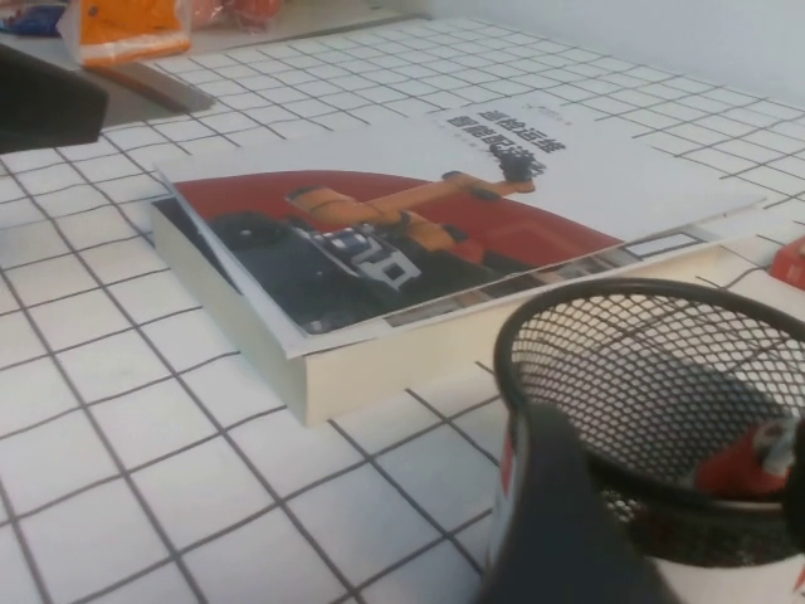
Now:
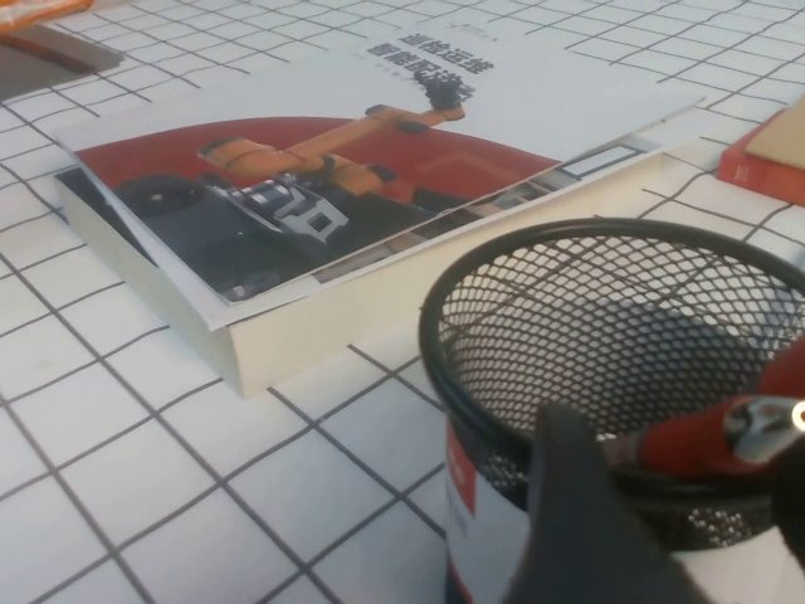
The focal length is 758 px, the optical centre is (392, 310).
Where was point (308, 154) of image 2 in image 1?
[387, 208]
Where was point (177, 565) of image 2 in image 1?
[235, 572]
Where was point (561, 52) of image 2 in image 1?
[630, 141]
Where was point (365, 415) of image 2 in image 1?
[418, 457]
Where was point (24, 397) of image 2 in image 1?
[102, 402]
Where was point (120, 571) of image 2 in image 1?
[179, 573]
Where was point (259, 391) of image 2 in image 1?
[320, 422]
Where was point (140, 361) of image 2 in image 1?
[212, 381]
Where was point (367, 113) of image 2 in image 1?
[444, 178]
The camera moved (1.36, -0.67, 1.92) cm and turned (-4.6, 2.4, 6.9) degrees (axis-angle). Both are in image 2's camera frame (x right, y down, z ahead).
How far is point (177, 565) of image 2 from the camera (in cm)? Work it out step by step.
In image 1: (235, 572)
Lens distortion: small
With the camera's turn undone = (235, 572) rotated by (4.6, -2.4, -6.9) degrees = (235, 526)
Shift in x = 235 - 177 = 58 px
Pixels from centre = 235 - 392 = -157 px
Depth = (focal length * move right - pixels from centre * move ahead) / shift = (758 * 1.36 - (-157) * 1.92) / 58 = (1030.88 - (-301.44)) / 58 = 1332.32 / 58 = 23.0 cm
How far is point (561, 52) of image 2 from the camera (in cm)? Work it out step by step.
In image 1: (630, 141)
Lens distortion: small
With the camera's turn undone = (630, 141) rotated by (4.6, -2.4, -6.9) degrees = (575, 52)
Shift in x = 575 - 561 = 14 px
Pixels from centre = 575 - 392 = 183 px
Depth = (focal length * move right - pixels from centre * move ahead) / shift = (758 * 1.36 - 183 * 1.92) / 14 = (1030.88 - 351.36) / 14 = 679.52 / 14 = 48.5 cm
